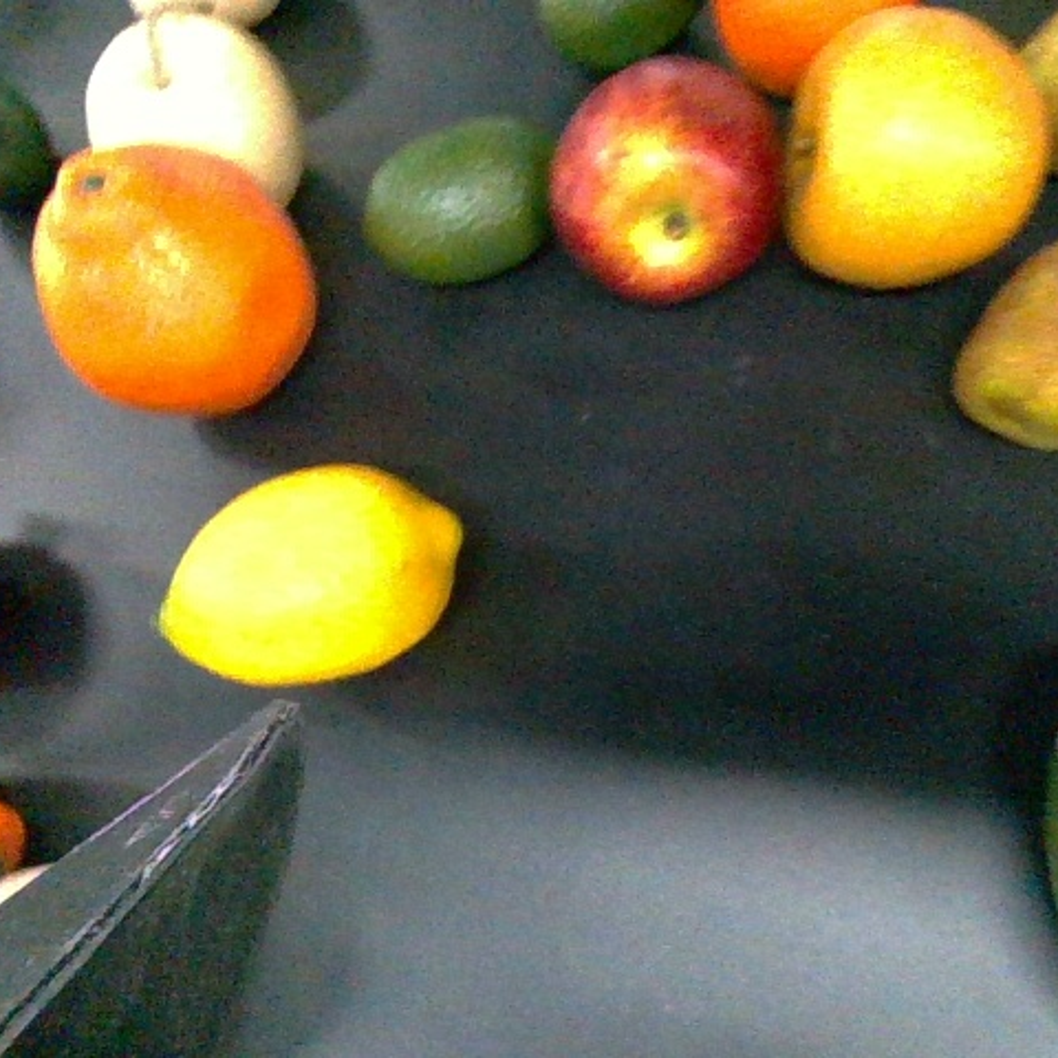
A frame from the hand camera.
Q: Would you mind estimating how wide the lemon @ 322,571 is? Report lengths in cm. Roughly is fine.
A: Approx. 8 cm
